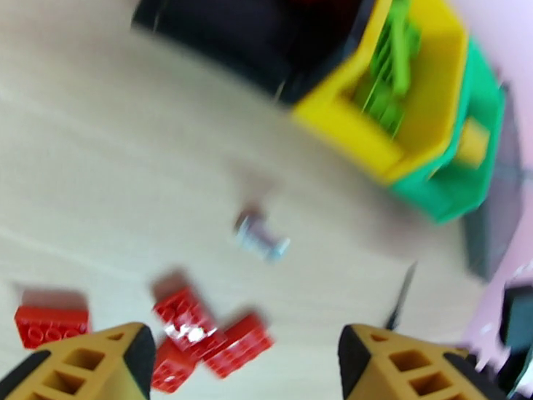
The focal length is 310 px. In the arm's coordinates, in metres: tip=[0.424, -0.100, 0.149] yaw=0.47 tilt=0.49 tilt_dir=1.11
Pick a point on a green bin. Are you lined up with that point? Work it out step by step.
Green bin: pixel (452, 187)
Where the gripper would land: (170, 222)
Offset right in the image: about 0.301 m
Offset up in the image: about 0.014 m
Image right, in the arm's axes = (cos(yaw), sin(yaw)) = (cos(0.47), sin(0.47)) = (0.892, 0.453)
Image up, in the arm's axes = (-sin(yaw), cos(yaw)) = (-0.453, 0.892)
Move = offset right * image right + offset up * image up = 0.301 * (0.892, 0.453) + 0.014 * (-0.453, 0.892) = (0.262, 0.149) m
Goal = tip + move = (0.424, -0.100) + (0.262, 0.149) = (0.686, 0.049) m
Length of the move = sqrt(0.262^2 + 0.149^2) = 0.301 m
Lined up (within 0.02 m)? 0.301 >= 0.02, so no
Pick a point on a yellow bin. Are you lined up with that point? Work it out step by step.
Yellow bin: pixel (344, 126)
Where the gripper would land: (170, 222)
Offset right in the image: about 0.114 m
Offset up in the image: about 0.070 m
Image right, in the arm's axes = (cos(yaw), sin(yaw)) = (cos(0.47), sin(0.47)) = (0.892, 0.453)
Image up, in the arm's axes = (-sin(yaw), cos(yaw)) = (-0.453, 0.892)
Move = offset right * image right + offset up * image up = 0.114 * (0.892, 0.453) + 0.070 * (-0.453, 0.892) = (0.070, 0.114) m
Goal = tip + move = (0.424, -0.100) + (0.070, 0.114) = (0.494, 0.014) m
Length of the move = sqrt(0.070^2 + 0.114^2) = 0.134 m
Lined up (within 0.02 m)? 0.134 >= 0.02, so no
